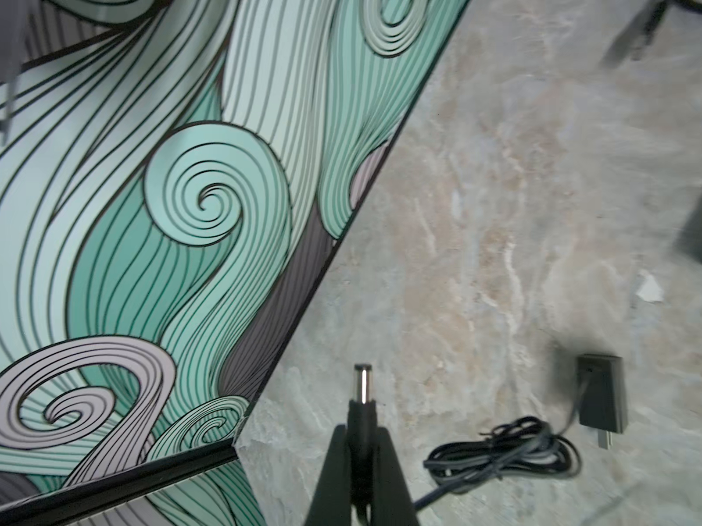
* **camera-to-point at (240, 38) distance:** 0.282 m
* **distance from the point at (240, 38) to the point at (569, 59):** 0.320 m
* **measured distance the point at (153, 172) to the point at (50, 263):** 0.120 m
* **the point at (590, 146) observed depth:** 0.272 m
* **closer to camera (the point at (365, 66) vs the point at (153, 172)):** The point at (153, 172)
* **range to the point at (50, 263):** 0.279 m
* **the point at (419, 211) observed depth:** 0.374 m
